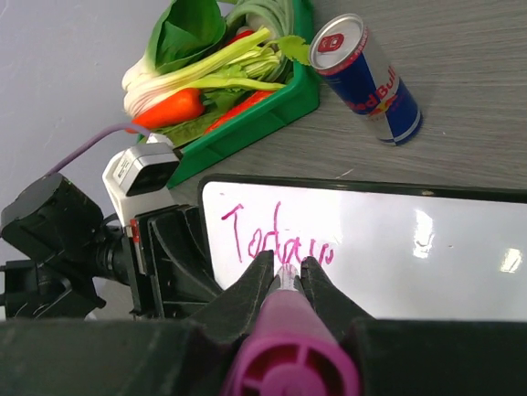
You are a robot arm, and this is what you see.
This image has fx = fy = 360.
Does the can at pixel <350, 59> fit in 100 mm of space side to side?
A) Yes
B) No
A
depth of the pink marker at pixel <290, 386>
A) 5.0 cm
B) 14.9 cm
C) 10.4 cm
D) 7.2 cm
A
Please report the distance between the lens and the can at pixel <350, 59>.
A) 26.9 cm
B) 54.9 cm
A
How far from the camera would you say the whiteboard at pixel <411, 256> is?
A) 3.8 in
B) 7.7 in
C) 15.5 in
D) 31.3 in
B
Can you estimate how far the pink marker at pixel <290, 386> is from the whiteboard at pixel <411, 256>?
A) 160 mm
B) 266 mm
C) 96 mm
A
